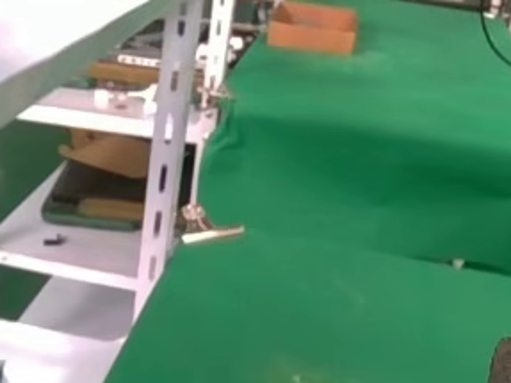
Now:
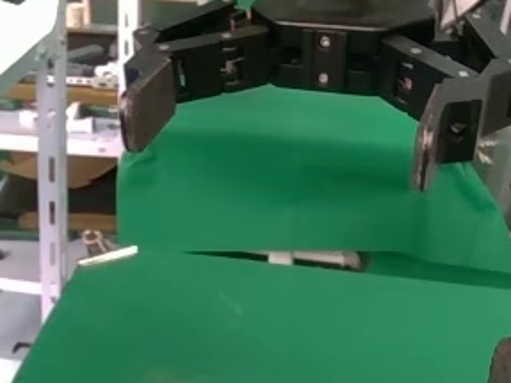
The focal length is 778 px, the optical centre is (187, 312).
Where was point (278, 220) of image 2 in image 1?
[369, 219]
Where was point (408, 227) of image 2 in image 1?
[506, 237]
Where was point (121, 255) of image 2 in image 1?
[228, 233]
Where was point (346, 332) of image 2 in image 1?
[485, 334]
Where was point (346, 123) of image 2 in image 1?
[448, 122]
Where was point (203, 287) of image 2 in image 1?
[320, 274]
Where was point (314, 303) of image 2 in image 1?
[444, 301]
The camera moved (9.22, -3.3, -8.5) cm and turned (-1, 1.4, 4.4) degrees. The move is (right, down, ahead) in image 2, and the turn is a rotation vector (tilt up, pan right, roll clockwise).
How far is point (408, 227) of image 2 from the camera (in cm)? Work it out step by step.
Same point in image 1: (506, 237)
Lens distortion: small
Corrected for the turn = (506, 237) rotated by (1, -1.4, -4.4) degrees = (478, 201)
Parallax in x = 478 - 408 = 70 px
Pixels from centre = 478 - 187 = 291 px
Depth = (focal length * move right - pixels from centre * move ahead) / parallax = (778 * 9.22 - 291 * (-8.5)) / 70 = (7173.16 - (-2473.5)) / 70 = 9646.66 / 70 = 137.8 cm
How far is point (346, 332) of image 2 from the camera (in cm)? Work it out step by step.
Same point in image 1: (485, 334)
Lens distortion: small
Corrected for the turn = (485, 334) rotated by (1, -1.4, -4.4) degrees = (464, 298)
Parallax in x = 464 - 346 = 118 px
Pixels from centre = 464 - 187 = 277 px
Depth = (focal length * move right - pixels from centre * move ahead) / parallax = (778 * 9.22 - 277 * (-8.5)) / 118 = (7173.16 - (-2354.5)) / 118 = 9527.66 / 118 = 80.7 cm
